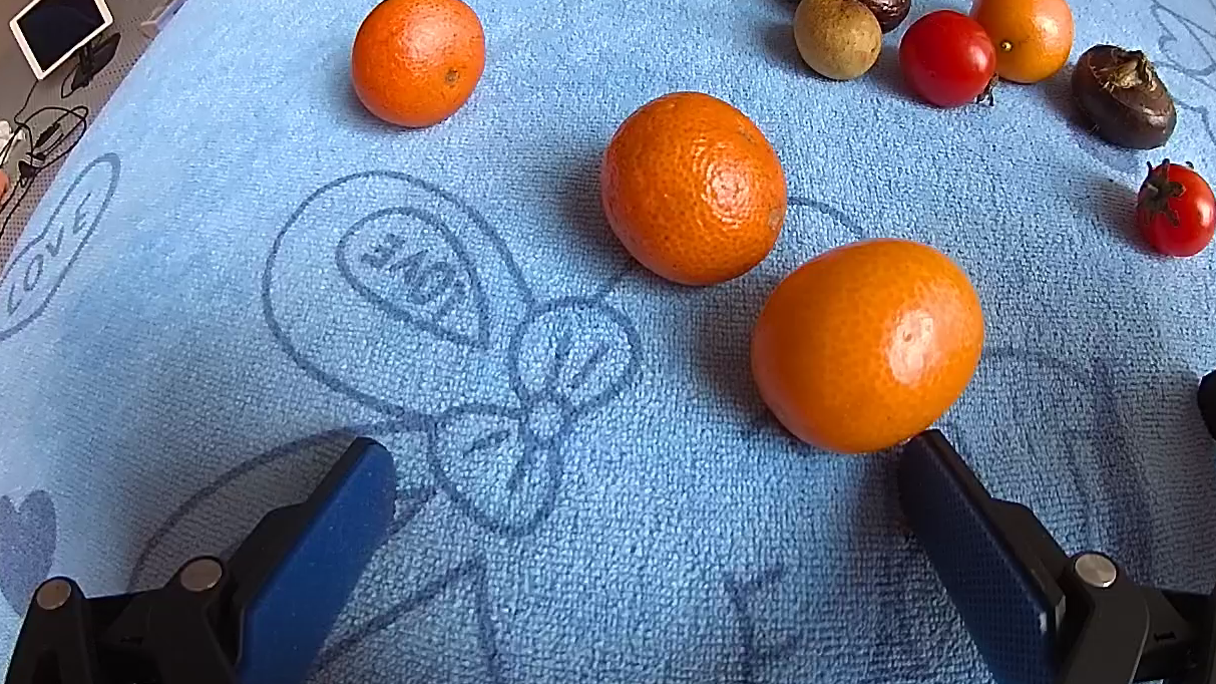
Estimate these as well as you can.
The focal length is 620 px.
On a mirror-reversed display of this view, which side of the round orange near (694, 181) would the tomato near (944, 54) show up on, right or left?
left
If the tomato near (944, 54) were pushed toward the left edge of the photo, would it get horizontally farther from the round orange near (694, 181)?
no
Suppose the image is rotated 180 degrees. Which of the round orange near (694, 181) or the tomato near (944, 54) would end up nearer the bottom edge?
the tomato
